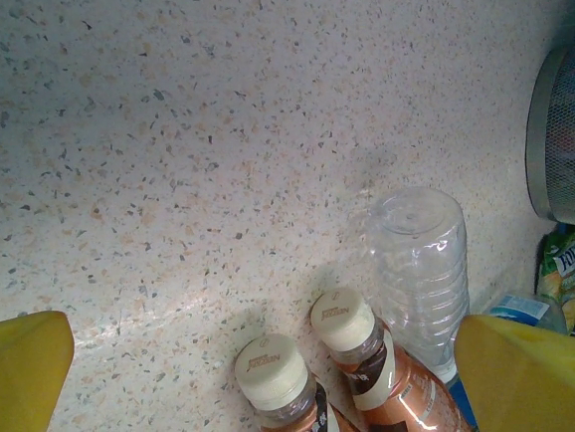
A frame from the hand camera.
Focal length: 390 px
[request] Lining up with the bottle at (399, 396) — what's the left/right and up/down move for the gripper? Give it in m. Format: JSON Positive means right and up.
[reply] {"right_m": 0.077, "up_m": -0.126}
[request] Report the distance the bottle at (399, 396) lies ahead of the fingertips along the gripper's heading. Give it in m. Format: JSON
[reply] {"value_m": 0.073}
